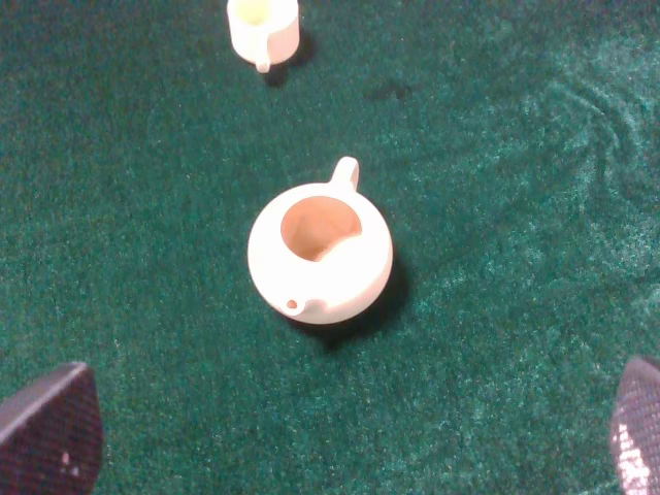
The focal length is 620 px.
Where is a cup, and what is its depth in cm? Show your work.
Position in the image: (263, 29)
Opposite edges: (230, 36), (299, 36)
Size in pixels = 299 - 230 = 69 px
Real size ~ 5.3 cm
Depth = focal length * real size / size in pixels = 620 * 5.3 / 69 = 47.6 cm
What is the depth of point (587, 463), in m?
0.356
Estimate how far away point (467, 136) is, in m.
0.468
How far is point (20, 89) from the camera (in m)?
0.482
